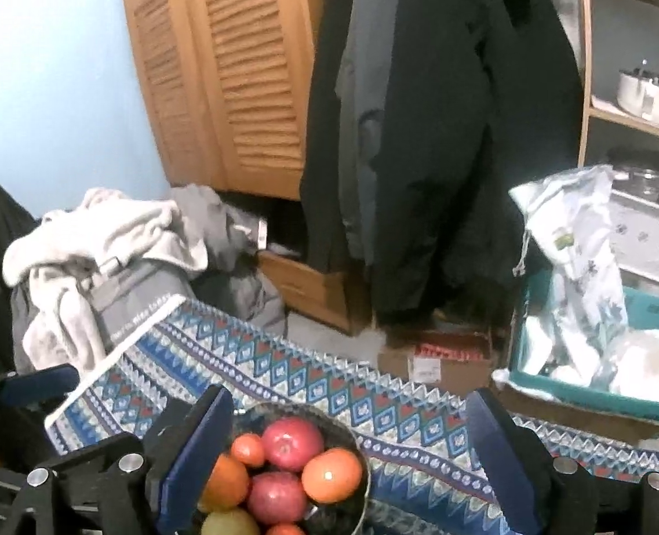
Looking at this photo, would you say the spot at x=210, y=95 is nearer to the camera than the spot at x=479, y=490? True or false?
False
Tell me the distance between the camera and the spot at x=127, y=164. Give it in meters.
1.099
Measure the spot at x=210, y=95 to the spot at x=472, y=450, straight line. Give it in meters.
0.971
So how far away from us is the spot at x=305, y=527 in this picture? Give it in meters.
0.315
What's the spatial distance between the spot at x=127, y=164 and the spot at x=211, y=328? Give it in meters.
0.857
